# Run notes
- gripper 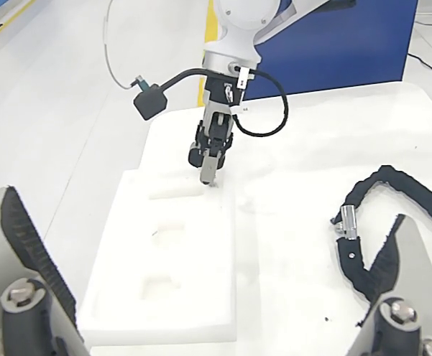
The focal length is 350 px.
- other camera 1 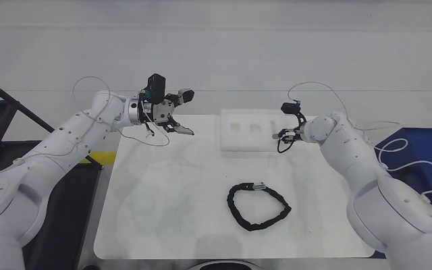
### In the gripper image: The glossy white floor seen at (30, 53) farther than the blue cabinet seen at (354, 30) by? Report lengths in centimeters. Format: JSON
{"estimate_cm": 229.1}

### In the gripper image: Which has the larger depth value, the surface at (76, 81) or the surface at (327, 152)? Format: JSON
{"estimate": "surface at (76, 81)"}

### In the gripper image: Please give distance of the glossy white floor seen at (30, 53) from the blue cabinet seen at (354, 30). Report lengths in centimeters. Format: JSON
{"estimate_cm": 308.9}

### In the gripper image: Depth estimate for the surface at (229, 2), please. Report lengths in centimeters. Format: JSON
{"estimate_cm": 41.7}

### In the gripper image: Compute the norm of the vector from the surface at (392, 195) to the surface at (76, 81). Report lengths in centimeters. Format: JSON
{"estimate_cm": 242.0}

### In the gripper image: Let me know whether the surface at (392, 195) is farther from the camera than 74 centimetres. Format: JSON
{"estimate": false}

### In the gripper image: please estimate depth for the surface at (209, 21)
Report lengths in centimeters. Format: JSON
{"estimate_cm": 279.5}

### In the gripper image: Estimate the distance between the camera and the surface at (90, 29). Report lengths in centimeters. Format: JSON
{"estimate_cm": 316.3}

